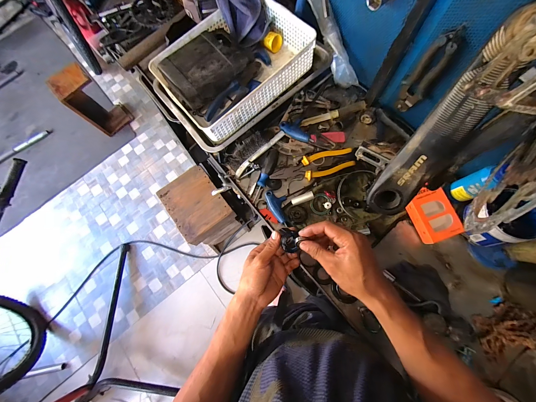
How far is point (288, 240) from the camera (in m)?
0.398
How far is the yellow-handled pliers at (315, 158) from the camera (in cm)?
56.5
